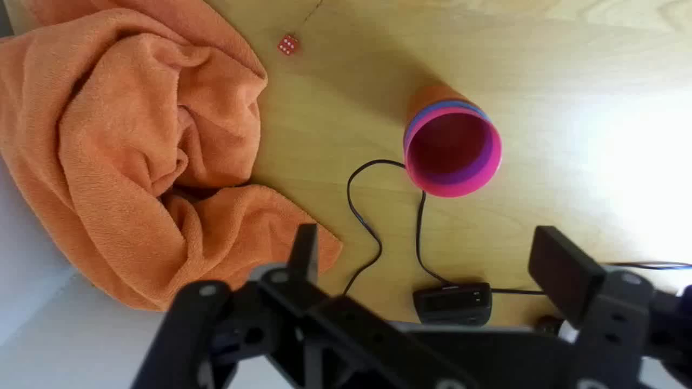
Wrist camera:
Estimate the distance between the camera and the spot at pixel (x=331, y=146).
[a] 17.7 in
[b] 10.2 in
a
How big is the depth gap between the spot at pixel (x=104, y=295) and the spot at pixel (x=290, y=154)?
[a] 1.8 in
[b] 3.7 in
b
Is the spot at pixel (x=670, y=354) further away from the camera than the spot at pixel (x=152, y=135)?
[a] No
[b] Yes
a
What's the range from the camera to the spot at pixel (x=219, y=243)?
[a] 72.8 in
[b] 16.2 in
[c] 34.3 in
b
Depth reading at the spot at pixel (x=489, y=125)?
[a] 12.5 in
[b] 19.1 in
a
